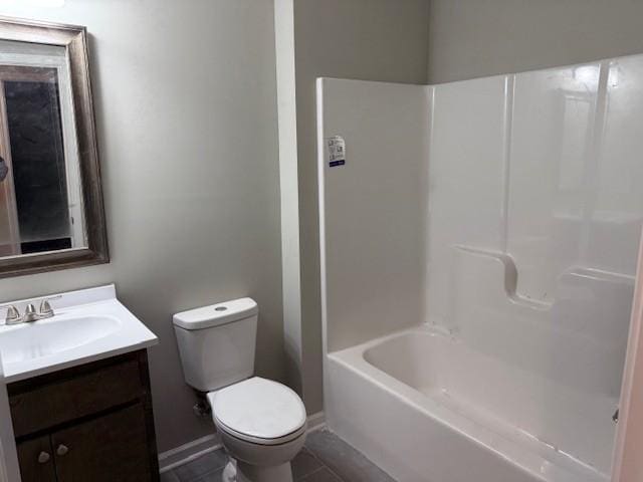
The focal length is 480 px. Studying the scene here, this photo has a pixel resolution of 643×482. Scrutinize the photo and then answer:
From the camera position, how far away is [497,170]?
2.32m

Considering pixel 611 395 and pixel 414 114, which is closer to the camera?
pixel 611 395

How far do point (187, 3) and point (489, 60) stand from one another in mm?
1462

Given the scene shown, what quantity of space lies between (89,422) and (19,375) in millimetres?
300

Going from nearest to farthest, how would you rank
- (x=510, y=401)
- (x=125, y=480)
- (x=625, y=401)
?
1. (x=625, y=401)
2. (x=125, y=480)
3. (x=510, y=401)

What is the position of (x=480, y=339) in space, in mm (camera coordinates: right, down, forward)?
(825, 513, 2480)

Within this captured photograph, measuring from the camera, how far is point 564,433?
213 centimetres

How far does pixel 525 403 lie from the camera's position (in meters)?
2.26

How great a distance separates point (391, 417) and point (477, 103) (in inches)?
61.1

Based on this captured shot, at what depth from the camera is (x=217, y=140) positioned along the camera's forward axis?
2.20 metres

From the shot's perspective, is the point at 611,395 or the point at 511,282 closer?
the point at 611,395

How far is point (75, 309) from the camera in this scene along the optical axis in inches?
74.4

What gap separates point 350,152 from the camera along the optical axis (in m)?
2.36

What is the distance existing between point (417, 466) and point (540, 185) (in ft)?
4.42

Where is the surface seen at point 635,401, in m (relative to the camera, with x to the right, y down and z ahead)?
(0.37, 0.19, 0.57)

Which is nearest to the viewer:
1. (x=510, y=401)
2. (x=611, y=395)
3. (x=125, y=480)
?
(x=125, y=480)

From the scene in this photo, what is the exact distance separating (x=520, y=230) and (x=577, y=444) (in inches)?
38.0

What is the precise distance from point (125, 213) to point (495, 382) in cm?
192

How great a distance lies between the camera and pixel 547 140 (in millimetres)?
2119

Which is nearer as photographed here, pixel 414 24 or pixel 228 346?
pixel 228 346

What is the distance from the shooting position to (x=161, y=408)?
221cm

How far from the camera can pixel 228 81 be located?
7.18 ft

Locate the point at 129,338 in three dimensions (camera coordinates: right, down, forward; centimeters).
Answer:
(-65, 33, 162)
